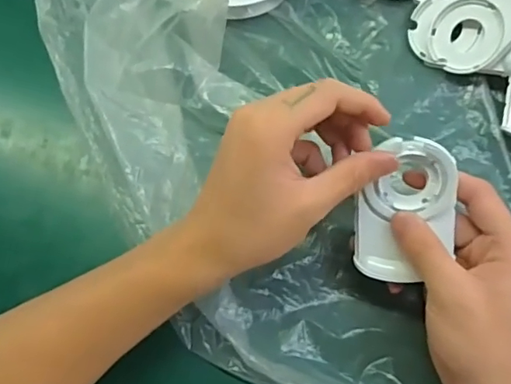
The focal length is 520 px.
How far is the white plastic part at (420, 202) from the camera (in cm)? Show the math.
Edges: (405, 137), (405, 283)
True span ≈ 8.5 cm
Span in pixels = 283 - 137 = 146 px
Distance from the camera = focal length × true span / span in pixels = 520 × 8.5 / 146 = 30.3 cm
